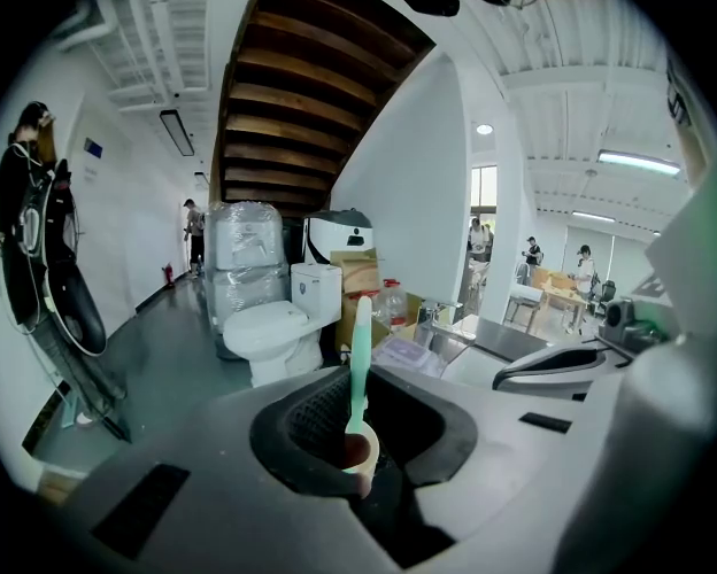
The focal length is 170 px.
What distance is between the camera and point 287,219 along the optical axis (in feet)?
6.812

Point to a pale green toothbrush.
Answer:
(357, 353)

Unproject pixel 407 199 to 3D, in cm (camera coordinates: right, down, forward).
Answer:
(38.4, -68.9, 124.2)

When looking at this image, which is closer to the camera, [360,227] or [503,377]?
[503,377]

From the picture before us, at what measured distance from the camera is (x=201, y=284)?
2.679m

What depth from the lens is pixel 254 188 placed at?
168.9 centimetres

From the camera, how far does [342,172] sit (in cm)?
180.1

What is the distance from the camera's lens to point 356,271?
1.148m

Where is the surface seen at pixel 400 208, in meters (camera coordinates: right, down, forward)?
(0.340, -0.636, 1.305)

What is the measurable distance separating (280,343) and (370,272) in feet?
2.428

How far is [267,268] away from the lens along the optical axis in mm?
1099

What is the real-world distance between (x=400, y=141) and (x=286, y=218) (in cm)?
167.5

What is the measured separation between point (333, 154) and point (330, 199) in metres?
0.629

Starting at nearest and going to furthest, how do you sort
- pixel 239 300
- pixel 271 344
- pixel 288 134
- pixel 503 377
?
pixel 503 377 < pixel 271 344 < pixel 239 300 < pixel 288 134

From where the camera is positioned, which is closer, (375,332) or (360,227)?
(375,332)

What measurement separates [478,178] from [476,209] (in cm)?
128.3

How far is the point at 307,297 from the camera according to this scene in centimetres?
101.6

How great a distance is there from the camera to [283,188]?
1874 mm
